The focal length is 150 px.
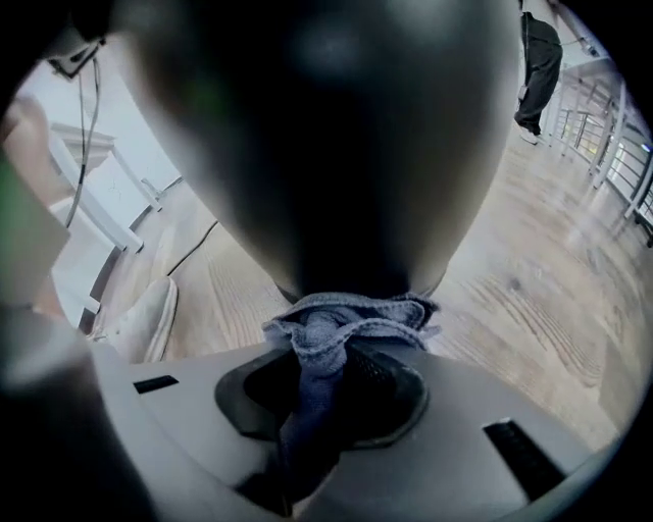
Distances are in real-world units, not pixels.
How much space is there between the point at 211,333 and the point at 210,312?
1.12 inches

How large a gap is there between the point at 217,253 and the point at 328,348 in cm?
23.3

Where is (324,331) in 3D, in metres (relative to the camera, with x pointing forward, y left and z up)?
(0.088, 0.000, -0.045)

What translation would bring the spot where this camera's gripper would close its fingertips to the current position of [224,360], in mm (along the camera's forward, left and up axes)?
(-48, 42, 4)

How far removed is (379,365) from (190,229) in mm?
468

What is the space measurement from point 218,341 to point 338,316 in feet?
0.455

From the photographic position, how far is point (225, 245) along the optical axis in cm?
22.4

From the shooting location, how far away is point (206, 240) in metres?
0.256

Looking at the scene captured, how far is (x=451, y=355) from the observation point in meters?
0.085

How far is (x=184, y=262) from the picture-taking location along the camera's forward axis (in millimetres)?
242

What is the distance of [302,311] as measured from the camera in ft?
0.331

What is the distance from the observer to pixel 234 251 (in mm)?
209

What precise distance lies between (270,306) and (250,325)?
2.9cm

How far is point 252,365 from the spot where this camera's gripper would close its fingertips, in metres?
0.055

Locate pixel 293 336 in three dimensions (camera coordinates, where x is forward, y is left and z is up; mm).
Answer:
(89, 20, -49)

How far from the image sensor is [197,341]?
0.140 metres

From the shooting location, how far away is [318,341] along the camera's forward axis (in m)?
0.083

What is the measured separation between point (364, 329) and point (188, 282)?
0.277 m

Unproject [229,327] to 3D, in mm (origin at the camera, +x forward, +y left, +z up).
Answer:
(141, 103, -74)

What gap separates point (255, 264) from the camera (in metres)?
0.182
